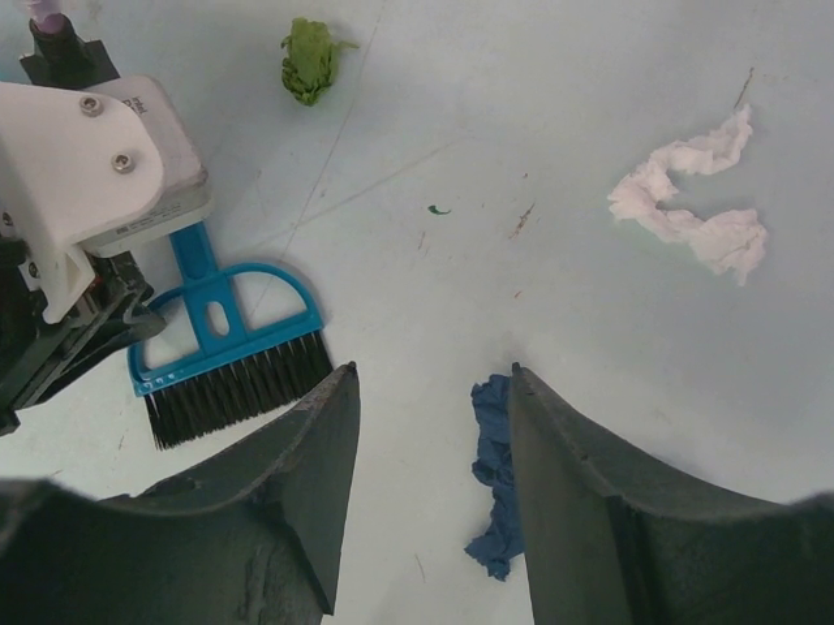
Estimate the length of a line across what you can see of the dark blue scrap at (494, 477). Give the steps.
True span ≈ 10.2 cm
Edges: (494, 375), (494, 576)
Apparent span = 576 - 375 = 201 px
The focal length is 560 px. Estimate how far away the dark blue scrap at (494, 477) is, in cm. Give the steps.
Distance from the camera = focal length * true span / apparent span = 560 * 10.2 / 201 = 28.4 cm
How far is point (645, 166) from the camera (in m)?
0.30
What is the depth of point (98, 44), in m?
0.17
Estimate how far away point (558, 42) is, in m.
0.31
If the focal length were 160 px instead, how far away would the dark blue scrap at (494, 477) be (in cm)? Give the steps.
Distance from the camera = focal length * true span / apparent span = 160 * 10.2 / 201 = 8.1 cm
